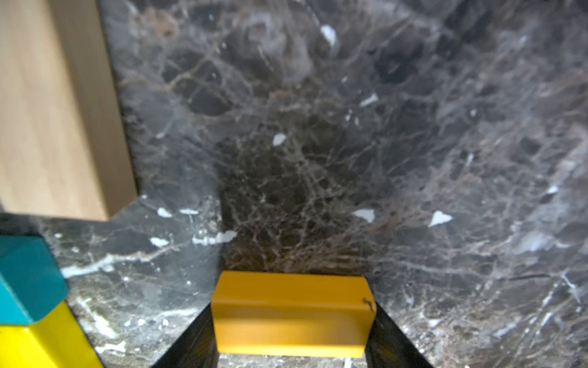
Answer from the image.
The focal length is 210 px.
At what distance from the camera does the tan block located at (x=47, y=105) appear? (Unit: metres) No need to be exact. 0.05
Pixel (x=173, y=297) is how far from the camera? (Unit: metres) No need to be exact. 0.09
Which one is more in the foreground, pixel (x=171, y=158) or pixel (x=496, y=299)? pixel (x=171, y=158)
